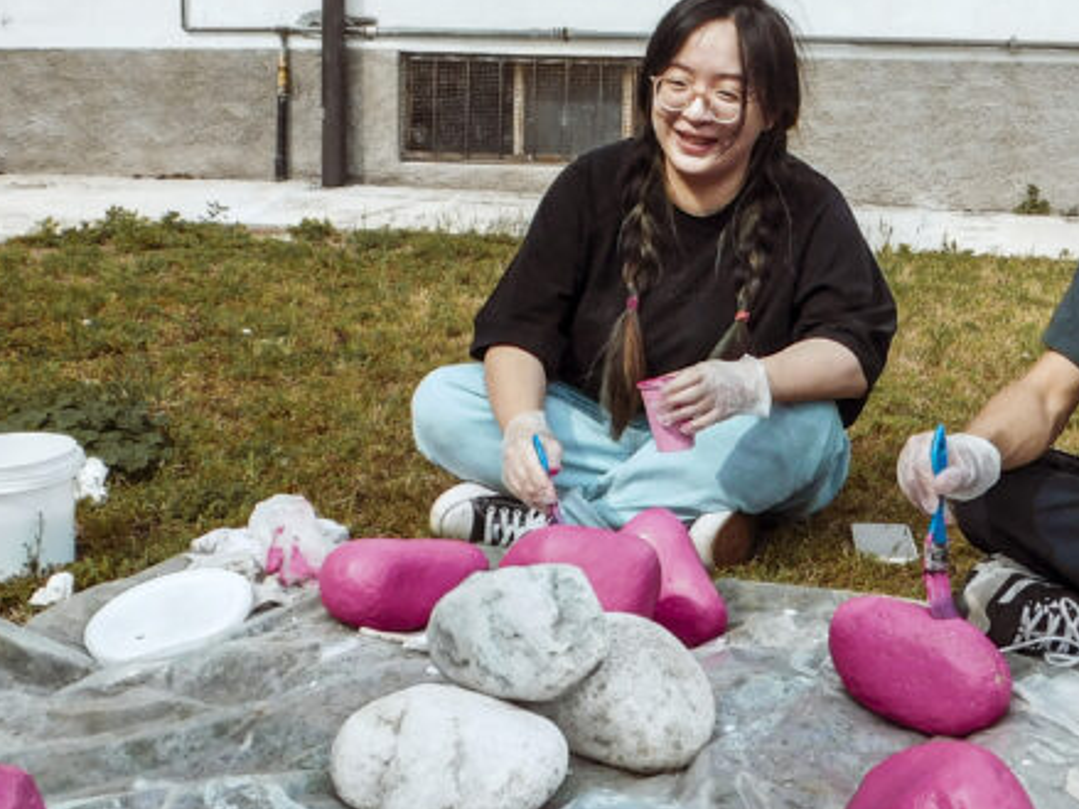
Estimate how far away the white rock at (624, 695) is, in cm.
231.8
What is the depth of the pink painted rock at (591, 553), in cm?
268.0
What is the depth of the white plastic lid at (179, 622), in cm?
281.4
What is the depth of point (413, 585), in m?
2.760
